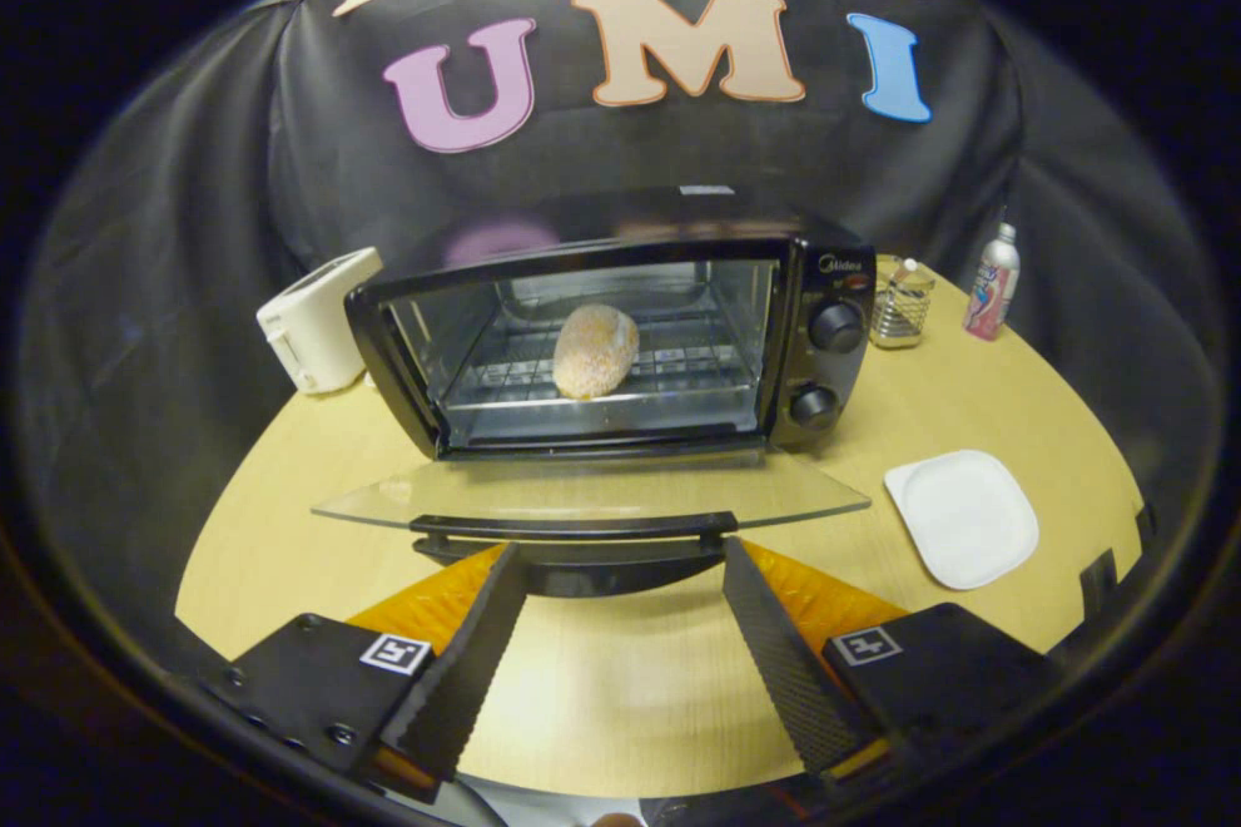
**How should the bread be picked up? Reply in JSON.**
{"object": "bread roll", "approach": "from the front, over the lowered glass door", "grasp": "jaws on the left and right sides", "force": "gentle", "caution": "avoid hitting the rack and door, which may be hot"}

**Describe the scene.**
A black toaster oven stands on a light wooden table with its glass door folded down and a bread roll on the rack inside. A cream toaster is to its left, with a wire basket, a pink and silver bottle and a white plate to its right. Large colourful letters hang on a dark cloth behind, and two gripper jaws reach in from the bottom.

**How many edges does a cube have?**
Twelve edges.

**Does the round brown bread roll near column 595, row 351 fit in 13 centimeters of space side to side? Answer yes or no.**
yes

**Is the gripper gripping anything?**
No, its jaws are open and empty.

